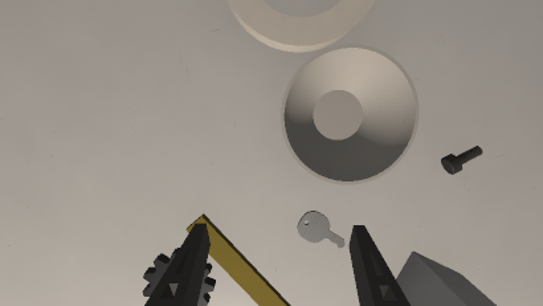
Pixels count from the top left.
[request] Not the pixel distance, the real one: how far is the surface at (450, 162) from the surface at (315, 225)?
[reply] 11.7 cm
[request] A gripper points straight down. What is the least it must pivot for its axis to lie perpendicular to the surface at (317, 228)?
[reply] 0 deg
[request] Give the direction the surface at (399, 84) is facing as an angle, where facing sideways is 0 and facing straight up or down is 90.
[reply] 24 deg
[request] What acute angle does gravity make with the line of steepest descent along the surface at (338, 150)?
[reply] 40 deg
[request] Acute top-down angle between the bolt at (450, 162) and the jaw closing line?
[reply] 29 deg
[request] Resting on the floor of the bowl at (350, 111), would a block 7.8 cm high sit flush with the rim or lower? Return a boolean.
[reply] False
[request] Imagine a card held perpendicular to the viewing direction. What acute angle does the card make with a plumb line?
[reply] 81 deg
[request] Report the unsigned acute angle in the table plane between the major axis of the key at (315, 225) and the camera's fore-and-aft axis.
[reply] 57 deg
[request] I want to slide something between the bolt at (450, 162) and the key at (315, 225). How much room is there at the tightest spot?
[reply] 10.0 cm
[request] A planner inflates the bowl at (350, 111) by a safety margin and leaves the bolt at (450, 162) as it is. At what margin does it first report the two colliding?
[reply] 5.3 cm
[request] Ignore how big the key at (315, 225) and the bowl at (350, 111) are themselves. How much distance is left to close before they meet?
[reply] 4.6 cm
